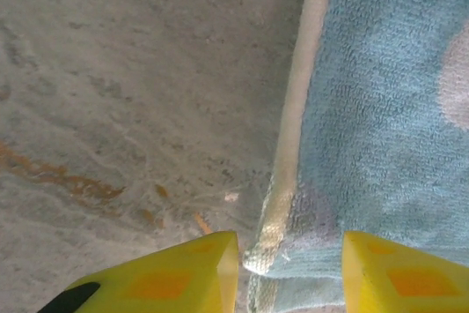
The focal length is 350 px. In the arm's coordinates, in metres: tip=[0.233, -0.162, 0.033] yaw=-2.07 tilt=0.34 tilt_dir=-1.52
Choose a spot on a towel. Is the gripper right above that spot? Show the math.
Towel: at (413, 137)
Spot straight below the gripper: (278, 227)
Error right in the image ≈ 0.046 m
Error up in the image ≈ 0.023 m
Image right, in the arm's axes = (cos(yaw), sin(yaw)) = (cos(-2.07), sin(-2.07)) = (-0.479, -0.878)
Image up, in the arm's axes = (-sin(yaw), cos(yaw)) = (0.878, -0.479)
Move = error right × image right + error up × image up = 0.046 × (-0.479, -0.878) + 0.023 × (0.878, -0.479) = (-0.002, -0.051) m
Goal = tip + move = (0.233, -0.162) + (-0.002, -0.051) = (0.231, -0.213) m
Distance to move = √((-0.002)² + (-0.051)²) = 0.051 m
Lined up (within 0.02 m)? 0.051 ≥ 0.02, so no
